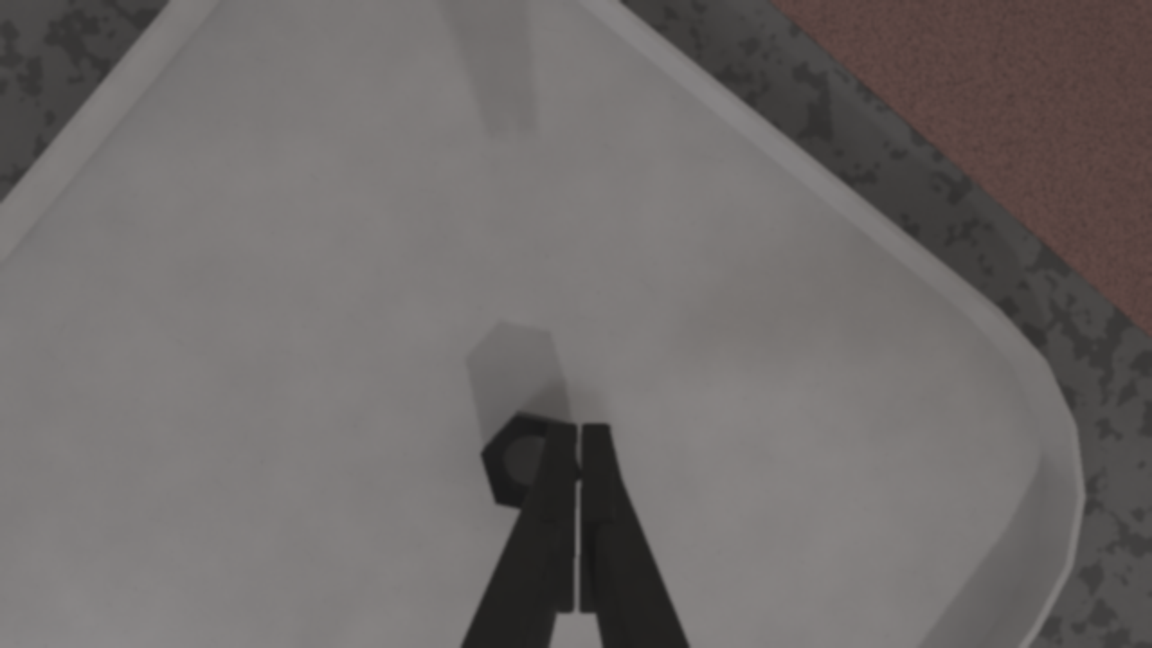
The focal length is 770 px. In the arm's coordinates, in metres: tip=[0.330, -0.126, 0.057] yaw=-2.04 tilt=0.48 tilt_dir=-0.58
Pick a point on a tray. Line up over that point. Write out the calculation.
Tray: pixel (459, 272)
Going straight down, the gripper lands at: (571, 443)
Error right in the picture ≈ -0.032 m
Error up in the picture ≈ 0.049 m
Picture right, in the arm's axes = (cos(yaw), sin(yaw)) = (cos(-2.04), sin(-2.04)) = (-0.452, -0.892)
Picture up, in the arm's axes = (-sin(yaw), cos(yaw)) = (0.892, -0.452)
Move = error right × picture right + error up × picture up = -0.032 × (-0.452, -0.892) + 0.049 × (0.892, -0.452) = (0.058, 0.006) m
Target = tip + move = (0.330, -0.126) + (0.058, 0.006) = (0.388, -0.120) m
Length of the move = √(0.058² + 0.006²) = 0.058 m
Already lined up (within 0.02 m)? 0.058 ≥ 0.02, so no
